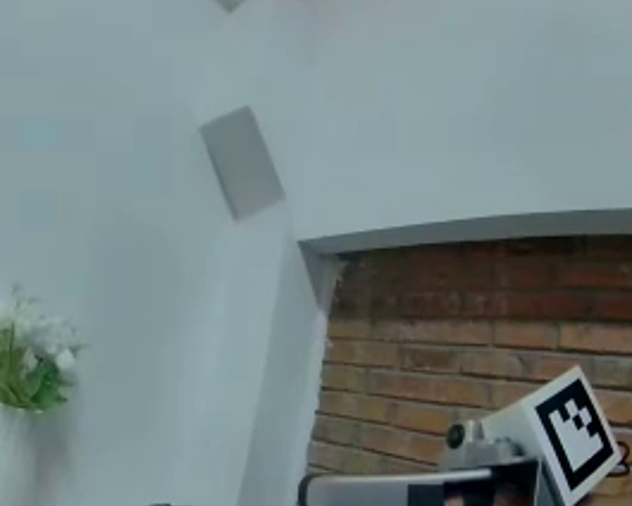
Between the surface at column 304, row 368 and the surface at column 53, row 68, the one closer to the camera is the surface at column 53, row 68.
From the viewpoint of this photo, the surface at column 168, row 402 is 24 in away.
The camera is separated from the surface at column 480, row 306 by 29 in.
